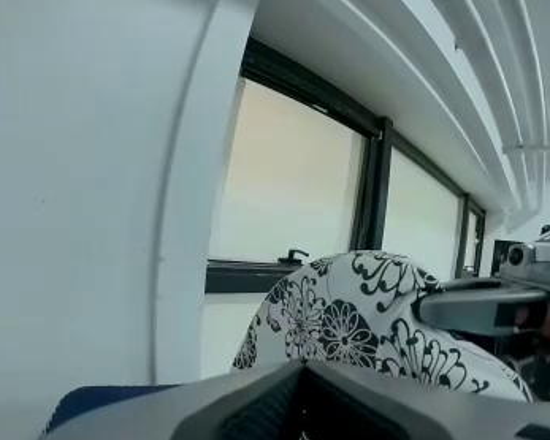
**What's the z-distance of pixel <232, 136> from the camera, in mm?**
870 mm, roughly.

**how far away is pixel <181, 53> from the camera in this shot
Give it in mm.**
Depth: 441 mm.

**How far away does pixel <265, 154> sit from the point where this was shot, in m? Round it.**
About 0.94 m from the camera.

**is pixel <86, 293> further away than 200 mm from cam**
Yes.

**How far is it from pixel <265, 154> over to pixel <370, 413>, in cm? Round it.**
roughly 95 cm

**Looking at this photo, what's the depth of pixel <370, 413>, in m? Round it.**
Approximately 0.06 m.

